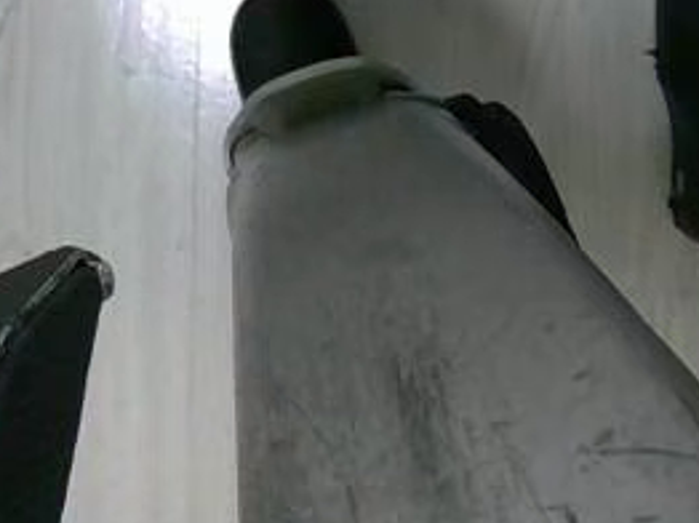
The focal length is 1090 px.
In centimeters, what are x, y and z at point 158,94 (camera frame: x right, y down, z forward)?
(-10.5, -9.2, 59.1)

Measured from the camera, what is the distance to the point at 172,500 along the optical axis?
2.199 ft

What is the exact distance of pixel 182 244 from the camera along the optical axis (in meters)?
0.62

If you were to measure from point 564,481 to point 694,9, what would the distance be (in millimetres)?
495

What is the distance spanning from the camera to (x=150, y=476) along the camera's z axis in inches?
26.17

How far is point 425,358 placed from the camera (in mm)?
147

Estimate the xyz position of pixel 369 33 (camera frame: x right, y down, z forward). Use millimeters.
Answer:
(11, -126, 590)

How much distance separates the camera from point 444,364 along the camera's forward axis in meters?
0.14

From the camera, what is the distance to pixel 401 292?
16.7 centimetres

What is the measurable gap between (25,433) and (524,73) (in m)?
0.54

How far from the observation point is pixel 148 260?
0.62 metres

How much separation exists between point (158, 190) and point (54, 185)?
0.06 m

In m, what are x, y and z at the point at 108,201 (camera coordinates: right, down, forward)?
(-0.135, -0.035, 0.610)

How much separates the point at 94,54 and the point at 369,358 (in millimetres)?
472

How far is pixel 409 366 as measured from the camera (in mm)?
147

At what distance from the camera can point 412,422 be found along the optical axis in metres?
0.14
